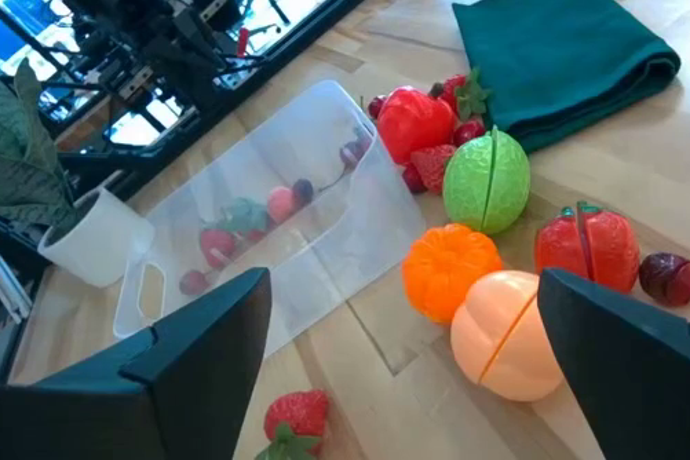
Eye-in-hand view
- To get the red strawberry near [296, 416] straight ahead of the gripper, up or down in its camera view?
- down
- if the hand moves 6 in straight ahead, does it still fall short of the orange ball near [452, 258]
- no
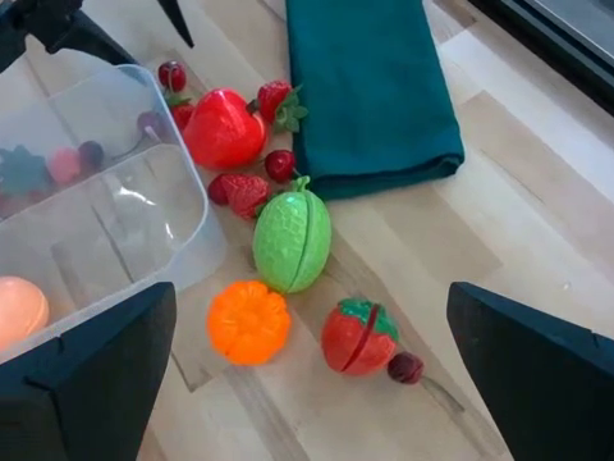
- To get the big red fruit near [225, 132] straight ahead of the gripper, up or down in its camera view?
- up
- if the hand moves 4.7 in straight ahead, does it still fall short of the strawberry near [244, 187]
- yes
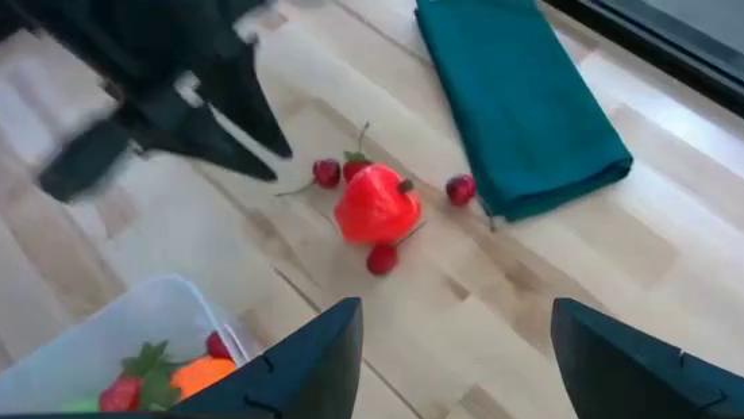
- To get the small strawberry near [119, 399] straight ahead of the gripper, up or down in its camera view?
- down
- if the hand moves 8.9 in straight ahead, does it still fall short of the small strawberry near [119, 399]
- no
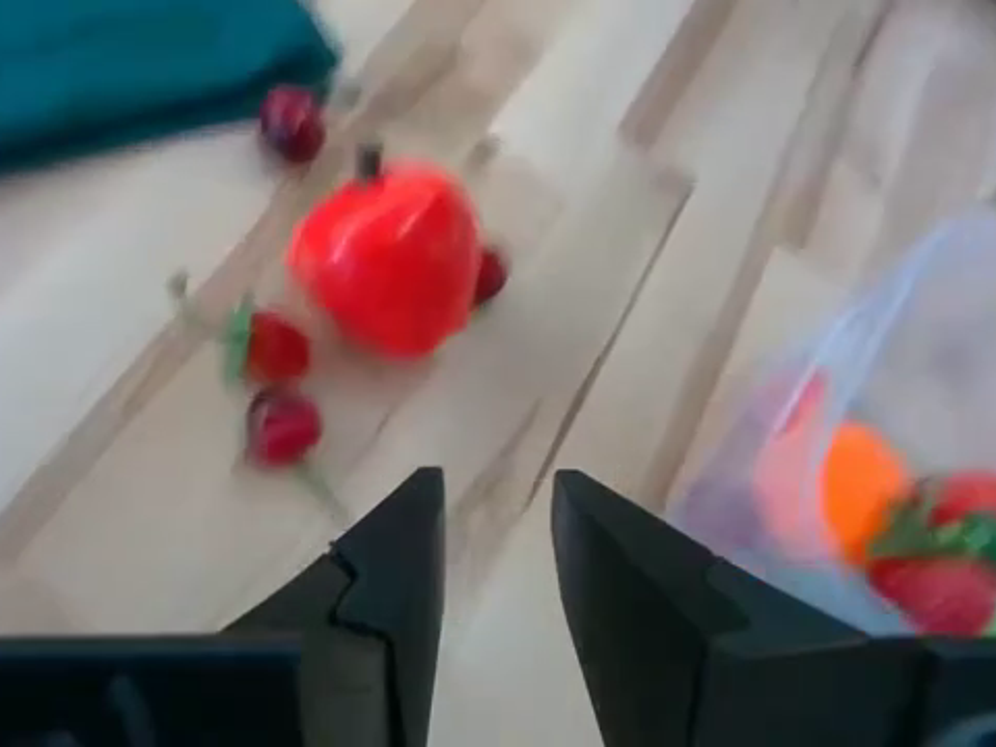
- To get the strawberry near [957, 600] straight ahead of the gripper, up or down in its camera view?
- down
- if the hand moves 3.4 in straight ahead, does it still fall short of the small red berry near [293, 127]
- yes
